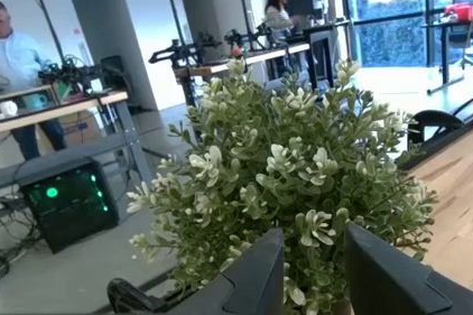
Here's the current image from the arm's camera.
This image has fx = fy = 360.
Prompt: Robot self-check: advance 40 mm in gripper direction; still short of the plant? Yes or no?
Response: yes

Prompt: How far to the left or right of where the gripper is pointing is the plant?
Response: Just about 4 mm left.

